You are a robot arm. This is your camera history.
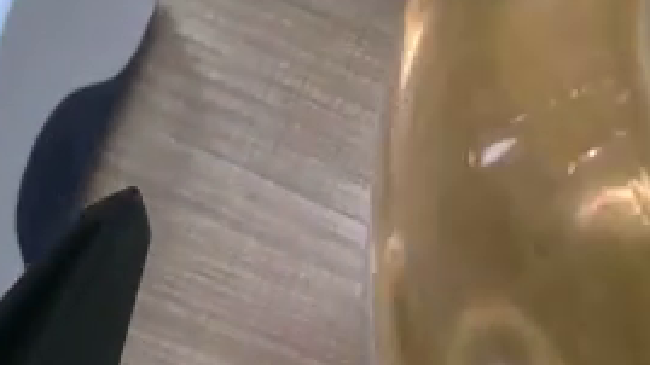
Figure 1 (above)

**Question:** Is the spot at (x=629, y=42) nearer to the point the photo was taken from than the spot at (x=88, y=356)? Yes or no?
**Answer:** no

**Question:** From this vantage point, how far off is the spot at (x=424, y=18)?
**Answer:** approximately 0.193 metres

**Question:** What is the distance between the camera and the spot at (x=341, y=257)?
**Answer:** approximately 0.191 metres

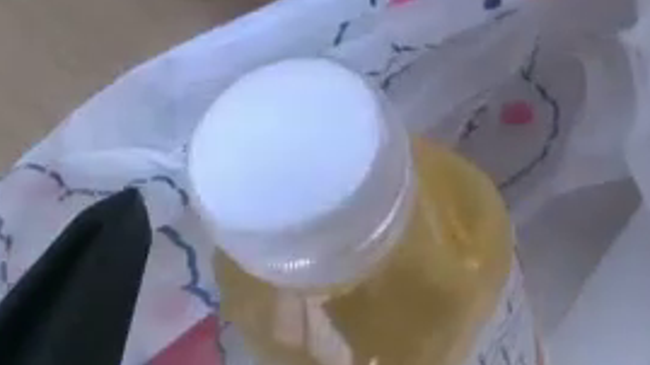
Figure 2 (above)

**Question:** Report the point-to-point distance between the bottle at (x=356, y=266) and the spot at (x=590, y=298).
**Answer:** approximately 0.163 metres

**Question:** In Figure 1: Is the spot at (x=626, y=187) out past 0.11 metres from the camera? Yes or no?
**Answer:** yes

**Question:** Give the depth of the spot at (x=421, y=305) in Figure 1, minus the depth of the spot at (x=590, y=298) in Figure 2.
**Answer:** -0.098 metres

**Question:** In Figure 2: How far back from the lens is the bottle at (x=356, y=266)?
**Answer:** approximately 0.138 metres

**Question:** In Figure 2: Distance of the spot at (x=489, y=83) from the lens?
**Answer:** approximately 0.278 metres

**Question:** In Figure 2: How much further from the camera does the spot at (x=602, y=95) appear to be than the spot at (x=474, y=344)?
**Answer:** approximately 0.142 metres

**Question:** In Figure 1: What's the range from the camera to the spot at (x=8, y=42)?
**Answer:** approximately 0.142 metres

